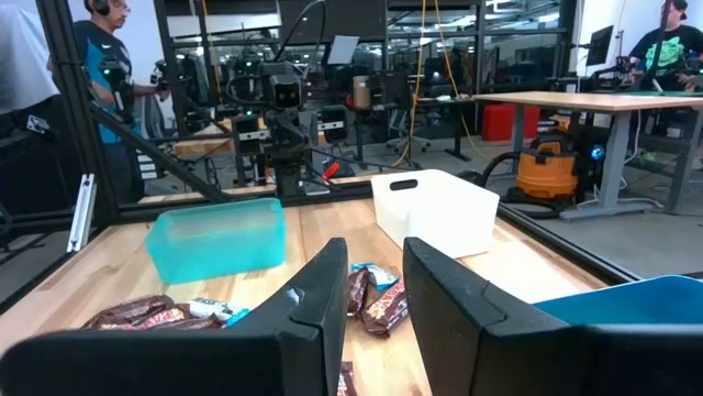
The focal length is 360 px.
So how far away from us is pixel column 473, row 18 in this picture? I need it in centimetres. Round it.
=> roughly 447 centimetres
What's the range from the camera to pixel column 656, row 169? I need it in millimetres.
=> roughly 3005 millimetres
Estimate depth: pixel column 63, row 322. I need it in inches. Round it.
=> roughly 16 inches
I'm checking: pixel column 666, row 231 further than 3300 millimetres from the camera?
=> no
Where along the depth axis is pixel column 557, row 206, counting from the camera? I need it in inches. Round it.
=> roughly 116 inches
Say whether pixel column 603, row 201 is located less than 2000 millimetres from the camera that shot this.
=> no
